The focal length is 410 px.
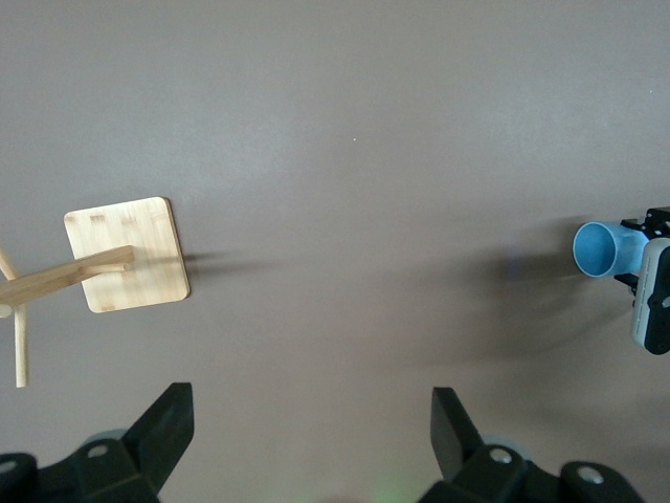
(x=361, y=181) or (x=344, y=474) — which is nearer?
(x=361, y=181)

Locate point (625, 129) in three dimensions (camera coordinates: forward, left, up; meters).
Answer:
(0.581, -0.415, 0.183)

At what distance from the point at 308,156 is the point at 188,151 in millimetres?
175

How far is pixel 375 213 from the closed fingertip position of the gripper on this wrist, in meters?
0.463

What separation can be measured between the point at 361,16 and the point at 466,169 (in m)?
0.259

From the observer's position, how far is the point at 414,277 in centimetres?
62.2

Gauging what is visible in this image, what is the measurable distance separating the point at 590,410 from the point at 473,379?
203 millimetres

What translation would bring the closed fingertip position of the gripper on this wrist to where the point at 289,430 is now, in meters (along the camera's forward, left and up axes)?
(0.506, 0.071, -0.226)

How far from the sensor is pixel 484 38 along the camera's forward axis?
1.840ft

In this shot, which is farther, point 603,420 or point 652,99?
point 603,420

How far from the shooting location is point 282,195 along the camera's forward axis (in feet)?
1.975

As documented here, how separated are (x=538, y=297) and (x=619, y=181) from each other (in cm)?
20.5

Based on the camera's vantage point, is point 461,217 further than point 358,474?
No

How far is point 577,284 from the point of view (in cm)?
62.1

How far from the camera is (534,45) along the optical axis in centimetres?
56.2

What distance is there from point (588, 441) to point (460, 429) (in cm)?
71.3

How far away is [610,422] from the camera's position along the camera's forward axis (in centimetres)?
66.1

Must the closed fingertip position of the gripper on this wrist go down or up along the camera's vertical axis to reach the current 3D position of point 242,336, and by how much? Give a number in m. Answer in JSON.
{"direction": "down", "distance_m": 0.066}

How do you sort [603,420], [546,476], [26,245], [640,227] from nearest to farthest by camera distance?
[546,476]
[640,227]
[26,245]
[603,420]

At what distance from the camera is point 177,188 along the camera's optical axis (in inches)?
23.69

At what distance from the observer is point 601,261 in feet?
1.790

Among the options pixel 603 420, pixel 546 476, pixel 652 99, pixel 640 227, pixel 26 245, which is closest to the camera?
pixel 546 476

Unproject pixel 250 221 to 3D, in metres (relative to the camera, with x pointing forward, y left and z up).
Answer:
(0.609, 0.131, 0.052)

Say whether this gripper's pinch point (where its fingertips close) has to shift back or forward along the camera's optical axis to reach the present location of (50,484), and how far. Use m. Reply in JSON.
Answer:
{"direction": "back", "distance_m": 0.062}

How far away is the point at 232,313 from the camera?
0.635 meters

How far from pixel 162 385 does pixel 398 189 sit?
489mm

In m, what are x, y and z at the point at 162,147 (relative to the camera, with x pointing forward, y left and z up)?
(0.591, 0.257, 0.159)
